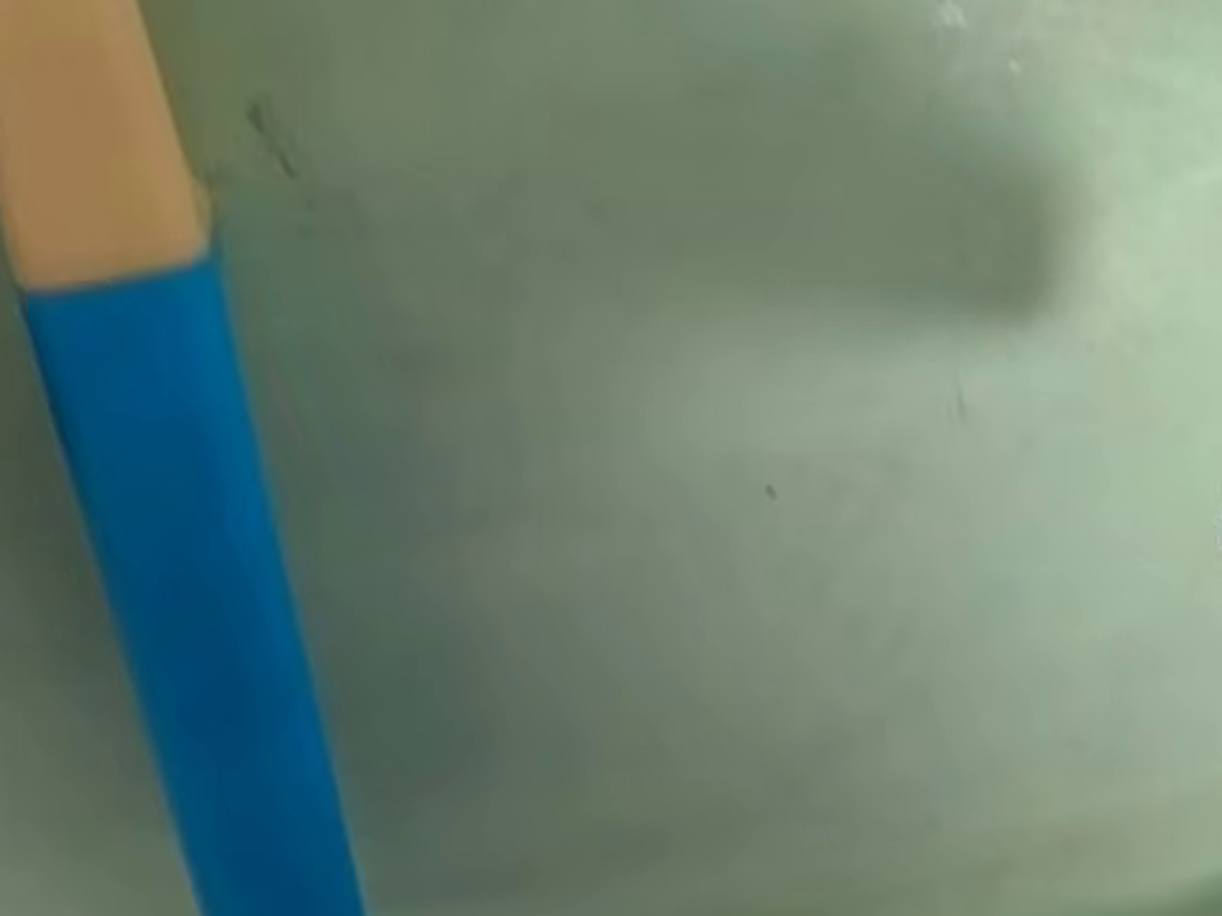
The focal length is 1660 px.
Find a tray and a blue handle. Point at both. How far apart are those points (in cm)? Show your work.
Tray: at (940, 65), depth ~ 12.6 cm
Blue handle: at (136, 338), depth ~ 11.7 cm
Difference across the image ~ 6.4 cm
Depth difference = 12.6 - 11.7 = 0.9 cm
Straight-line distance = sqrt(difference across the image**2 + depth difference**2) = sqrt(6.4**2 + 0.9**2) = 6.5 cm
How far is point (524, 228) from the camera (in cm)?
13.1
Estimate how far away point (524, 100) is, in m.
0.125
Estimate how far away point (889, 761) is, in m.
0.167
